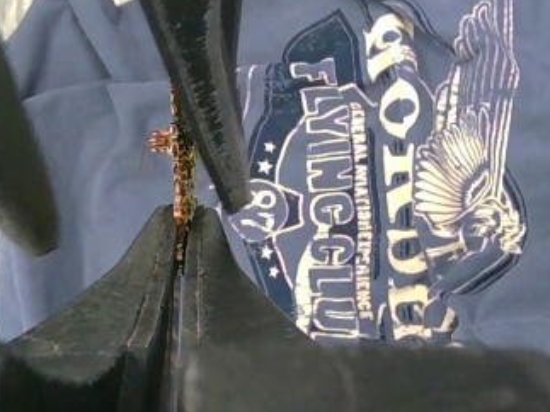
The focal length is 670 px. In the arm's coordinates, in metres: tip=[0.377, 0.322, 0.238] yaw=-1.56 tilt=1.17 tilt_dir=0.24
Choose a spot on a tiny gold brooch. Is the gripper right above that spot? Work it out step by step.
Tiny gold brooch: at (181, 181)
Where the gripper would land: (407, 264)
Offset right in the picture ≈ 0.008 m (as if seen from straight overhead; perspective puts the point's pixel left of the landing spot)
Offset up in the picture ≈ 0.006 m
Picture right, in the arm's axes = (cos(yaw), sin(yaw)) = (cos(-1.56), sin(-1.56)) = (0.011, -1.000)
Picture up, in the arm's axes = (-sin(yaw), cos(yaw)) = (1.000, 0.011)
Move = offset right * picture right + offset up * picture up = 0.008 * (0.011, -1.000) + 0.006 * (1.000, 0.011) = (0.006, -0.008) m
New position = tip + move = (0.377, 0.322) + (0.006, -0.008) = (0.383, 0.314) m
Length of the move = sqrt(0.006^2 + (-0.008)^2) = 0.010 m
Lined up (within 0.02 m)? 0.010 < 0.02, so yes
